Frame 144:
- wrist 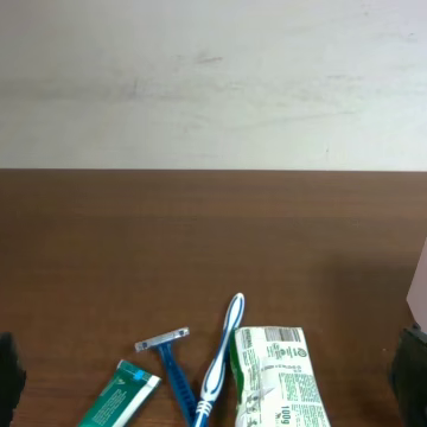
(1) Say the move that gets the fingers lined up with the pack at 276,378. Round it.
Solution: The move is 2in right and 5in down.
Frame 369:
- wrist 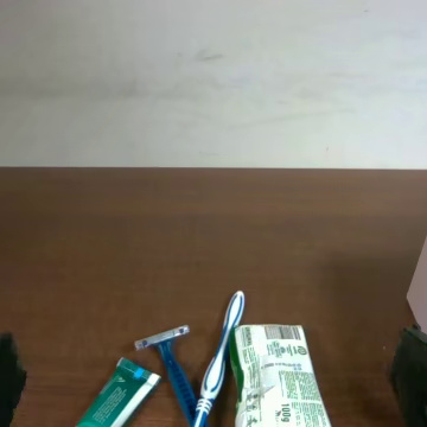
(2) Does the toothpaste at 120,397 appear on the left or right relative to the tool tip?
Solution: From what I can see, left.
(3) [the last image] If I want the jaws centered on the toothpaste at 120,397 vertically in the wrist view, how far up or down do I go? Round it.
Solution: Target offset 6in down.
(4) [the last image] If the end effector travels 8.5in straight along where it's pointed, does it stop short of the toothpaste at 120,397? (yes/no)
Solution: no
